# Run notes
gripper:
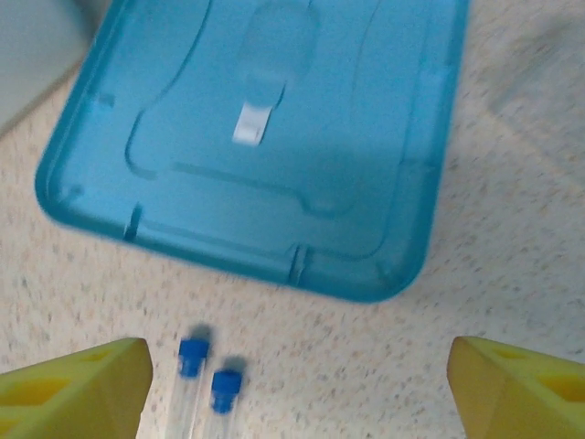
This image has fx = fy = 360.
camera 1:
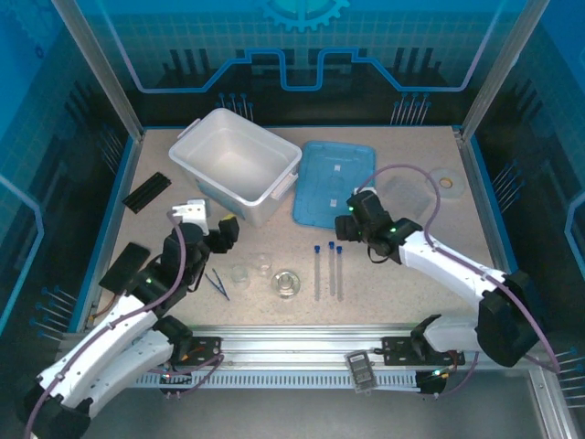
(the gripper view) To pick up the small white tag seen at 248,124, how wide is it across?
A gripper closing on the small white tag seen at 248,124 needs an opening of about 19 mm.
